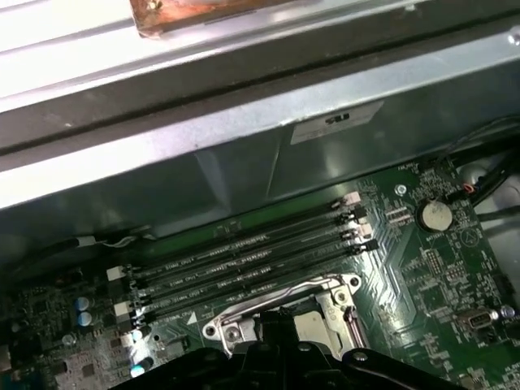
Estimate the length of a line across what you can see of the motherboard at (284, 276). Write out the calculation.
Actual span ≈ 28.6 cm
Edges: (52, 276), (505, 276)
Apparent span = 505 − 52 = 453 px
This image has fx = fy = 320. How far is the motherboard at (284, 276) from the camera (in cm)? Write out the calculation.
Distance = focal length × actual span ÷ apparent span = 320 × 28.6 ÷ 453 = 20.2 cm
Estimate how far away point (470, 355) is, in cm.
19.7
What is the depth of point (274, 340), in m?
0.124
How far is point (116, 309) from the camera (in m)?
0.179
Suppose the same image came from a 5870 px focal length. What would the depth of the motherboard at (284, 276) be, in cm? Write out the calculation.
Distance = focal length × actual span ÷ apparent span = 5870 × 28.6 ÷ 453 = 370.6 cm
